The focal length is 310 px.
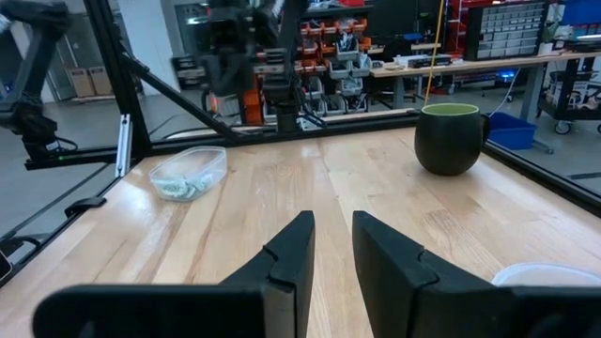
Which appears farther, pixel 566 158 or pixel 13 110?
pixel 566 158

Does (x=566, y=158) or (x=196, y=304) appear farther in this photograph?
(x=566, y=158)

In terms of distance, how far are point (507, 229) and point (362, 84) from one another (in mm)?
2200

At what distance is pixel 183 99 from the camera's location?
715mm

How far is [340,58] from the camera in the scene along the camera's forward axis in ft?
7.479

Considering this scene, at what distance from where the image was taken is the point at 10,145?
163.96 inches

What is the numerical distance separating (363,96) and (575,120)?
2.035 metres

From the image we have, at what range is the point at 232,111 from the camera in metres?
2.726

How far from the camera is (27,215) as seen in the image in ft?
7.598

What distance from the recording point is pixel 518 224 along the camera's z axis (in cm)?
37.0

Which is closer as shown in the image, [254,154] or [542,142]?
[254,154]

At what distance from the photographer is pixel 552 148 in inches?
103.32

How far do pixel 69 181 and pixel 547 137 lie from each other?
4.592 meters

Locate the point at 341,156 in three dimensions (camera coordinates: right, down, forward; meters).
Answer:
(0.081, -0.030, 0.623)

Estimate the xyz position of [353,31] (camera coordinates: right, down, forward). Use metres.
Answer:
(0.381, -1.027, 2.233)

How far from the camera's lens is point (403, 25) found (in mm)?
4077

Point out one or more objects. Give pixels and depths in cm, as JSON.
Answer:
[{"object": "dark green cup", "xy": [451, 138], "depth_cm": 46.0}]

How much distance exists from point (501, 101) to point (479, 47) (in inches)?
52.34
